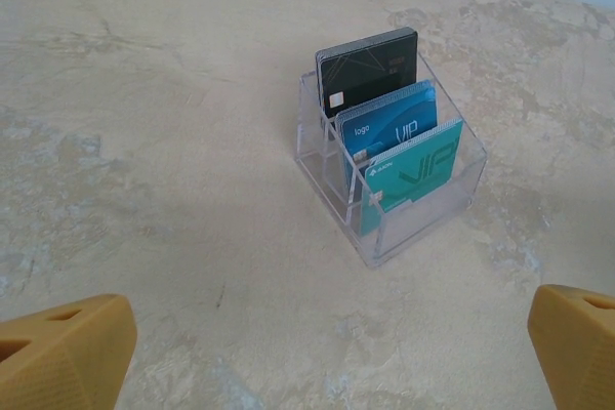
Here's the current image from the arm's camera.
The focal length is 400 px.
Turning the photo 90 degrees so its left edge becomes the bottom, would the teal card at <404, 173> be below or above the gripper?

above

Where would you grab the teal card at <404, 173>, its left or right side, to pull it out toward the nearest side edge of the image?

right

